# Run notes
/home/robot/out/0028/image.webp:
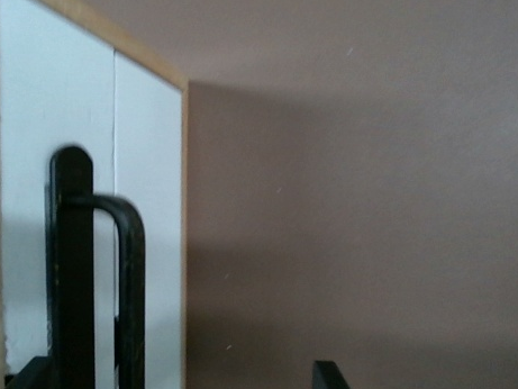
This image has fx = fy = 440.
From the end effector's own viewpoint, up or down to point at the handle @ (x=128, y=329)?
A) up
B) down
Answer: A)
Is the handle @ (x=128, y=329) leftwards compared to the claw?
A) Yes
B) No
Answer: A)
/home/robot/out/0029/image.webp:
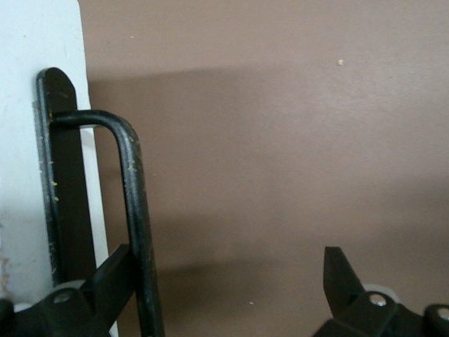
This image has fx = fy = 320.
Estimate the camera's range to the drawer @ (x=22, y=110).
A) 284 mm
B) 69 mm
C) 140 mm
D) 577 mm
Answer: C)
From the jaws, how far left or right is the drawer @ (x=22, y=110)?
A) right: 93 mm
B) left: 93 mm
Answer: B)
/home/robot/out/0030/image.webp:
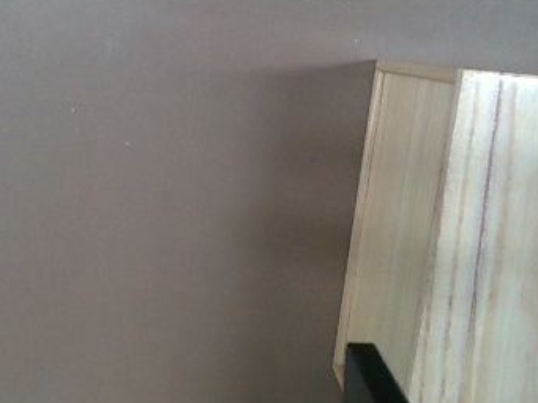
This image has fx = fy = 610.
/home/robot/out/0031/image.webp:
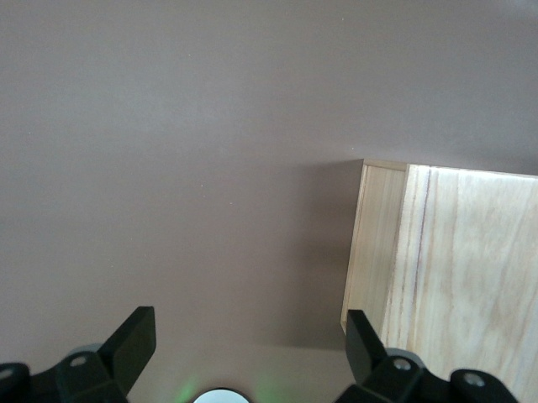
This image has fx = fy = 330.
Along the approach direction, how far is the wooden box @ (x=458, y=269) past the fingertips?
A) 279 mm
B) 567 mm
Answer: A)
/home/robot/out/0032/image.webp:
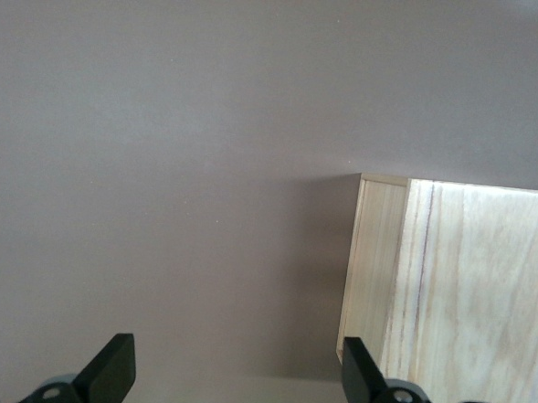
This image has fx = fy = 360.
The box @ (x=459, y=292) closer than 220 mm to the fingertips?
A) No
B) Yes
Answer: A)
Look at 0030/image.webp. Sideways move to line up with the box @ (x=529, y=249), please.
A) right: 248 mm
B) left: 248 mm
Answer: A)
